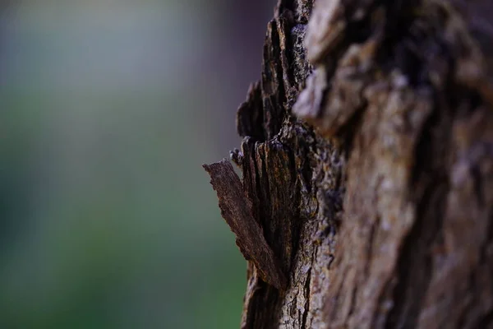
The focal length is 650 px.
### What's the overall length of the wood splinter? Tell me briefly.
About 4.2 cm, I think.

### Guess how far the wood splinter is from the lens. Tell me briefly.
It's roughly 19.5 cm from the lens.

